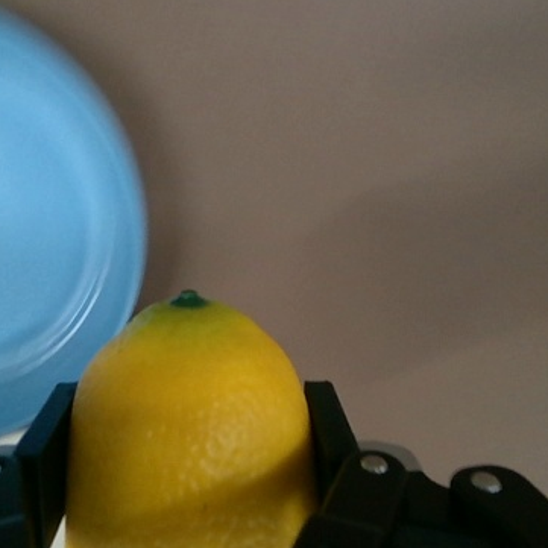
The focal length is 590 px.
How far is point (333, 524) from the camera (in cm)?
8.8
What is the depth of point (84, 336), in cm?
26.8
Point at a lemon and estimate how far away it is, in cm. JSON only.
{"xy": [190, 459], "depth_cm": 11.4}
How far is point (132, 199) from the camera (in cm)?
25.9
